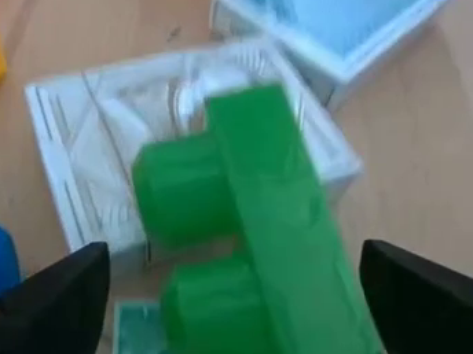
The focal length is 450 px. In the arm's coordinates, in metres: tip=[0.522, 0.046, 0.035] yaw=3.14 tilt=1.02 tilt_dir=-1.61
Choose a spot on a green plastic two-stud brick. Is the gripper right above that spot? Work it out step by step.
Green plastic two-stud brick: at (245, 242)
Where the gripper would land: (234, 256)
Error right in the picture ~ -0.001 m
Error up in the picture ~ -0.006 m, ignoring height (the point only appears above the landing spot because of the viewpoint)
Picture right, in the arm's axes = (cos(yaw), sin(yaw)) = (cos(3.14), sin(3.14)) = (-1.000, 0.002)
Picture up, in the arm's axes = (-sin(yaw), cos(yaw)) = (-0.002, -1.000)
Move = error right * picture right + error up * picture up = -0.001 * (-1.000, 0.002) + (-0.006) * (-0.002, -1.000) = (0.001, 0.006) m
Goal = tip + move = (0.522, 0.046) + (0.001, 0.006) = (0.523, 0.052) m
Distance to move = sqrt(0.001**2 + 0.006**2) = 0.006 m
Lined up (within 0.02 m)? 0.006 < 0.02, so yes
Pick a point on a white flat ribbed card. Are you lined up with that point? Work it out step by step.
White flat ribbed card: at (98, 118)
Where the gripper would land: (234, 256)
Error right in the picture ~ -0.040 m
Error up in the picture ~ 0.047 m
Picture right, in the arm's axes = (cos(yaw), sin(yaw)) = (cos(3.14), sin(3.14)) = (-1.000, 0.002)
Picture up, in the arm's axes = (-sin(yaw), cos(yaw)) = (-0.002, -1.000)
Move = error right * picture right + error up * picture up = -0.040 * (-1.000, 0.002) + 0.047 * (-0.002, -1.000) = (0.040, -0.047) m
Goal = tip + move = (0.522, 0.046) + (0.040, -0.047) = (0.562, -0.001) m
Distance to move = sqrt(0.040**2 + (-0.047)**2) = 0.062 m
Lined up (within 0.02 m)? 0.062 >= 0.02, so no
